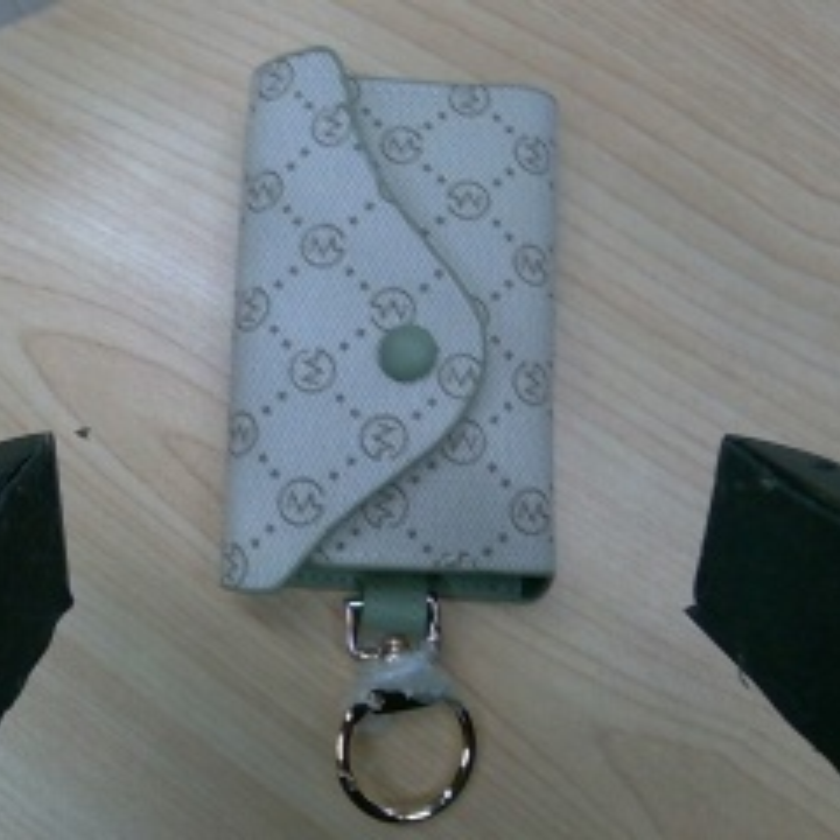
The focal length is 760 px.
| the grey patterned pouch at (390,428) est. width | 6 cm |
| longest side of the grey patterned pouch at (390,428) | 11 cm |
